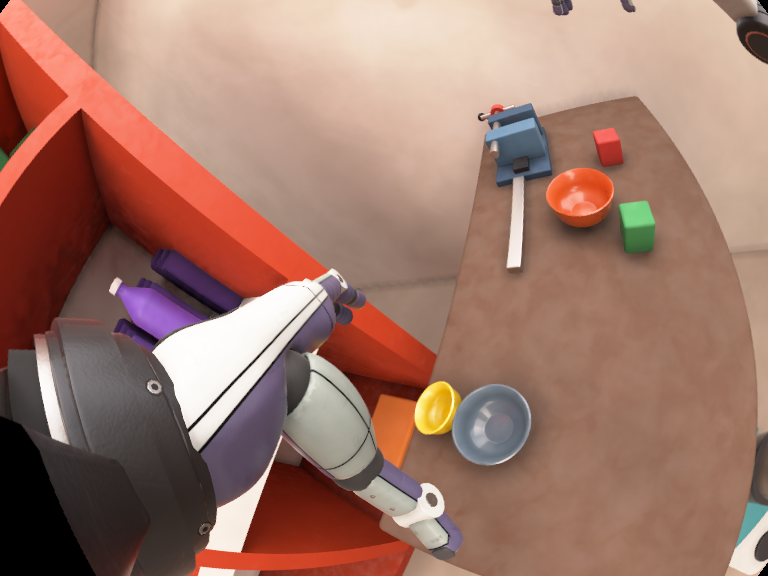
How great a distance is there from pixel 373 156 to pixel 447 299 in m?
0.879

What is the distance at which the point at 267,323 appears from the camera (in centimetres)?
8.0

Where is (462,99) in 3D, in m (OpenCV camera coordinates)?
(0.239, -0.574, 0.712)

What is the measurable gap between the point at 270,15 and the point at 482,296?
1.046 m

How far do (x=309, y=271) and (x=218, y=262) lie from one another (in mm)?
216

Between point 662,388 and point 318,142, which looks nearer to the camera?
point 662,388

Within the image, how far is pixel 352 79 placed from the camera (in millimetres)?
755

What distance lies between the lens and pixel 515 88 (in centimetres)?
61.3

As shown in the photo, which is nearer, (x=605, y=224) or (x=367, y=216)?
(x=605, y=224)

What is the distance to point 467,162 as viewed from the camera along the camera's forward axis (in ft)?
3.011

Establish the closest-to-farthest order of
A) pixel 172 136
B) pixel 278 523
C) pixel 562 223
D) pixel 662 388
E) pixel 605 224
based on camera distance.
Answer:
pixel 662 388 < pixel 605 224 < pixel 562 223 < pixel 278 523 < pixel 172 136

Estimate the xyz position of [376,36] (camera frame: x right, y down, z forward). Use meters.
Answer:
(-0.022, -0.731, 0.599)

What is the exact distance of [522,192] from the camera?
0.494m

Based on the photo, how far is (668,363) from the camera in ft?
0.684

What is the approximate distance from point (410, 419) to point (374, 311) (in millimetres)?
378

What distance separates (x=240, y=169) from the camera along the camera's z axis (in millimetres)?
1337

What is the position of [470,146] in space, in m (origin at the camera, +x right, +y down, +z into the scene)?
(0.294, -0.481, 0.855)

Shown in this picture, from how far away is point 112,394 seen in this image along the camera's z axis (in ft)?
0.092

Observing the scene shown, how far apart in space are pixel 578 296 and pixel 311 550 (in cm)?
71.1

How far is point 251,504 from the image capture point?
1.144ft

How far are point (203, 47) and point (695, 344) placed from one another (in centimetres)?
157.9

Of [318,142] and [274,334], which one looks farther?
[318,142]

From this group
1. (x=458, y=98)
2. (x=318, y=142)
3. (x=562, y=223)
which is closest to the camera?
(x=562, y=223)
